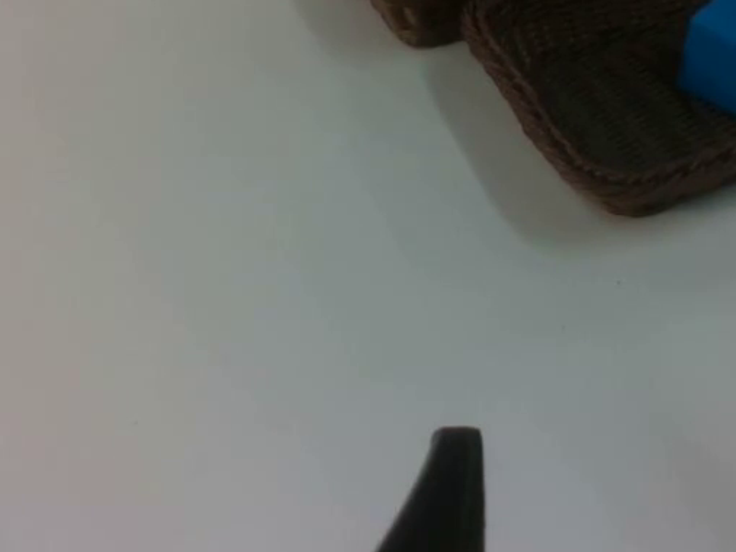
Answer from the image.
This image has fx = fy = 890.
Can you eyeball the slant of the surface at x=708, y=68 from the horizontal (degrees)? 89
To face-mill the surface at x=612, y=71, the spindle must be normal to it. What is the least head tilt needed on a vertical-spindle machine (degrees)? 0
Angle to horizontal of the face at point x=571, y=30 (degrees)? 71
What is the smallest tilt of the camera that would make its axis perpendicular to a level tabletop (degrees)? 38
